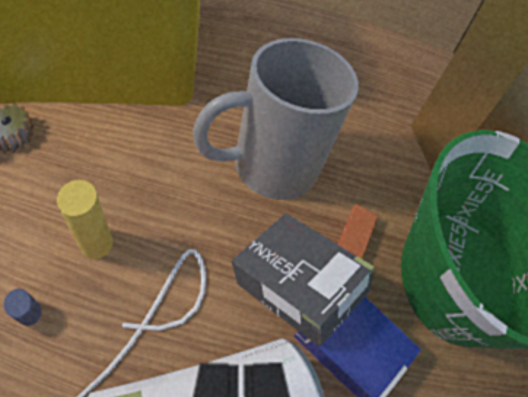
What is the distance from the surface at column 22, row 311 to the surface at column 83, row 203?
3.3 inches
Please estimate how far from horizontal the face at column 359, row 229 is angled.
0°
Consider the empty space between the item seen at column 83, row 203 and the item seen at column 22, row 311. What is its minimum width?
1.9 inches
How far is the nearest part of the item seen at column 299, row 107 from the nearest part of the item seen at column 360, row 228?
1.4 inches
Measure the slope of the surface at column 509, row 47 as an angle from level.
90°
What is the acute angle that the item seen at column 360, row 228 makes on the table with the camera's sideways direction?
65°
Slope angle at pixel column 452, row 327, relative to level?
76°
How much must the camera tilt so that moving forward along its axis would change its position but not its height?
58°
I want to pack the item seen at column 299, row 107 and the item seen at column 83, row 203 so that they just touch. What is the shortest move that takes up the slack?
3.0 inches
